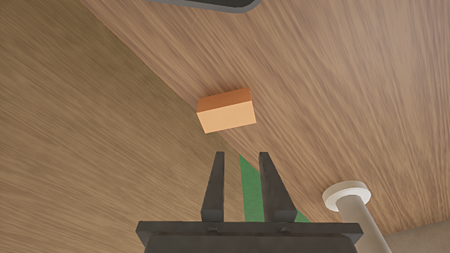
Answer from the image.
the surface at x=381, y=37 L-R distance from jaws = 0.169 metres to the right
the surface at x=418, y=33 L-R distance from jaws = 0.210 metres to the right
the block near x=226, y=110 L-R distance from jaws = 0.012 metres to the left
the surface at x=31, y=221 L-R distance from jaws = 0.344 metres to the left
forward distance from the fingertips along the gripper's pointing direction to the block near x=226, y=110 = 0.115 metres
forward distance from the fingertips along the gripper's pointing direction to the surface at x=418, y=33 = 0.153 metres
the surface at x=381, y=37 depth estimate = 0.243 metres
